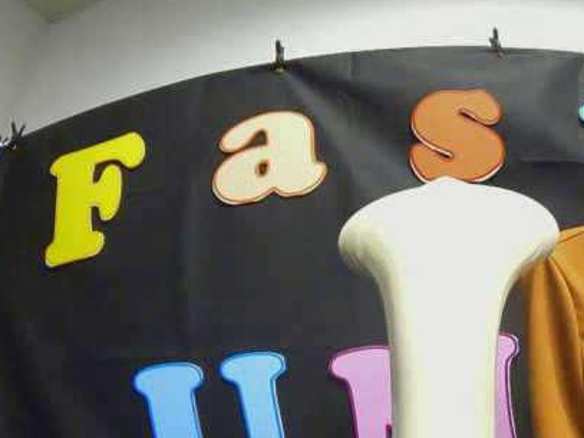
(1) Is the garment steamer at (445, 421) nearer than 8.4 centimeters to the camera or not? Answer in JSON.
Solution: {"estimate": false}
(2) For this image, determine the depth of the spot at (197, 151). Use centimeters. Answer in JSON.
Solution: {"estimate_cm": 105.7}
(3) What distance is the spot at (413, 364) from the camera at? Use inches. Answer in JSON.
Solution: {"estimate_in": 4.7}
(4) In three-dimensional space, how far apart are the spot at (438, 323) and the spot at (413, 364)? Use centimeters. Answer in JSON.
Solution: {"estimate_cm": 1.5}
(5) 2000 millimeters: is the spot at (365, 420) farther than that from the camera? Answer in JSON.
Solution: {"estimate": false}
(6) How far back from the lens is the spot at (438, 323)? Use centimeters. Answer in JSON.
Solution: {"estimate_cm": 12.4}
